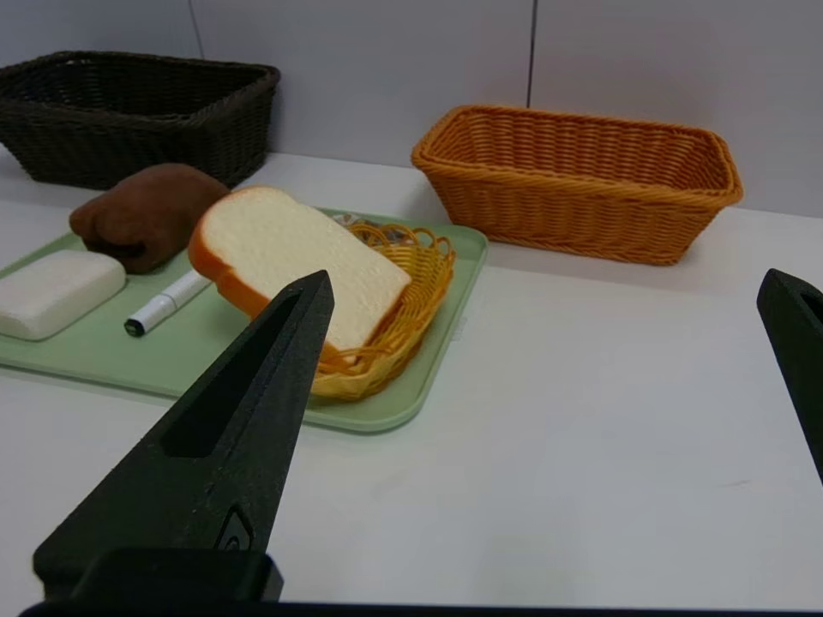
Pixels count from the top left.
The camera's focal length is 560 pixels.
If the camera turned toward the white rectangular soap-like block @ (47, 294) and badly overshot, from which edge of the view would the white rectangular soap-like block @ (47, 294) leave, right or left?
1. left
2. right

2.

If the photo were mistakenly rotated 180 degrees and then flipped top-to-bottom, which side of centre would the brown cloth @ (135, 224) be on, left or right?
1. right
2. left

1.

